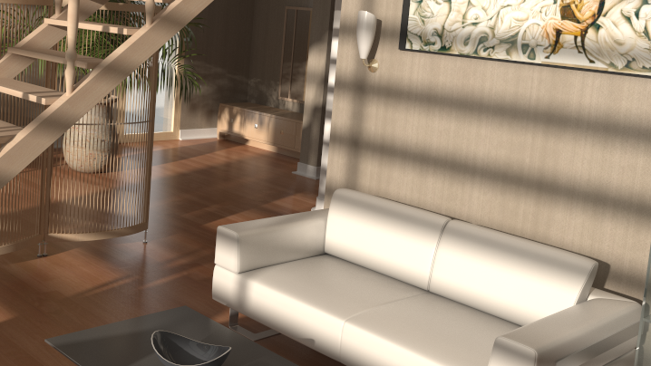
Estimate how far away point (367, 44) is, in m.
4.59
